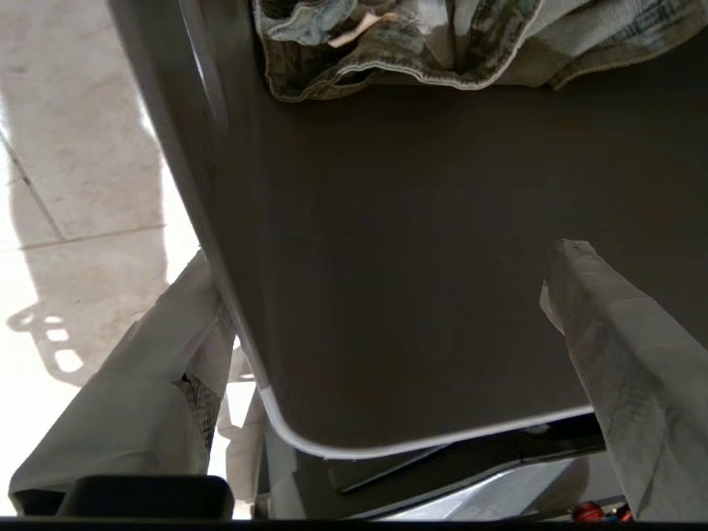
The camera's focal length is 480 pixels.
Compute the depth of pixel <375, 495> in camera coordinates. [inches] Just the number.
13.5
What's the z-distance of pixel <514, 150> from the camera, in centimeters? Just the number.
20.1
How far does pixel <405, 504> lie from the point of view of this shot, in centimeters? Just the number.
32.6
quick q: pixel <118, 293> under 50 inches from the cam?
yes
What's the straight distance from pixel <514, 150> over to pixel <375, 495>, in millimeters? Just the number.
264
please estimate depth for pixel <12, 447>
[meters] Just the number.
0.577
